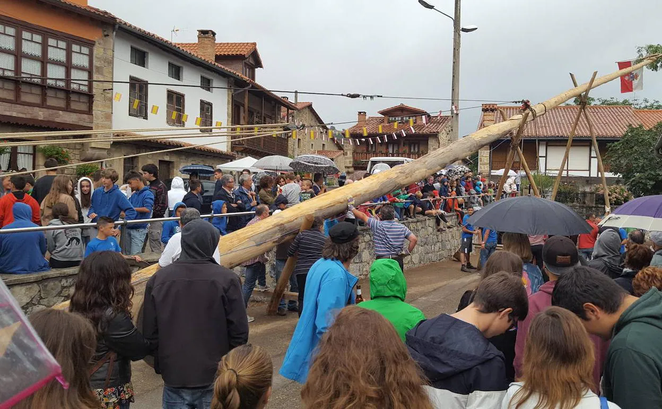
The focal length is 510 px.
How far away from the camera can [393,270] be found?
3.03m

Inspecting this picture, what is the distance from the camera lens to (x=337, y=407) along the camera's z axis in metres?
1.71

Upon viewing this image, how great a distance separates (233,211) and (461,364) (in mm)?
6577

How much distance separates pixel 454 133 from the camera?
1510 centimetres

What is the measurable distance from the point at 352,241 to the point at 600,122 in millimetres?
33199

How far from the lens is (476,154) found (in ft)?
129

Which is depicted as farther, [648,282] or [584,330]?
[648,282]

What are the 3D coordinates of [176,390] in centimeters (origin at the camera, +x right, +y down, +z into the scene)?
(-94, 113, 310)

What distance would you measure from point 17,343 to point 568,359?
75.1 inches

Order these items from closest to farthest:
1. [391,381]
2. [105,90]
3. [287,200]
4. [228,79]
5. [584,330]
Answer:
[391,381]
[584,330]
[287,200]
[105,90]
[228,79]

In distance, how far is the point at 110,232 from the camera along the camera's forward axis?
17.9 feet

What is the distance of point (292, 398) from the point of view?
185 inches

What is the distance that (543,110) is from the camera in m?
7.95

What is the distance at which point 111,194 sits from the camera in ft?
23.0

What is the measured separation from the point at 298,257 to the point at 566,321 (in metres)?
4.21

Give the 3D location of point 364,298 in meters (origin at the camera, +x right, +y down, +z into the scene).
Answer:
(0.57, 1.62, 8.77)

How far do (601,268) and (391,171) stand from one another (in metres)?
2.61

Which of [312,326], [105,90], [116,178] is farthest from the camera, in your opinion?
[105,90]

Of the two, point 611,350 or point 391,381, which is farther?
point 611,350

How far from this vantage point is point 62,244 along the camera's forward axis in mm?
5812

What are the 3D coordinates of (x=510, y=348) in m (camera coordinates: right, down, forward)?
(1.13, 0.90, 3.19)

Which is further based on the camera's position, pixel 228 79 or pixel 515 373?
pixel 228 79

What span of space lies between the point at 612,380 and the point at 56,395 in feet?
7.29
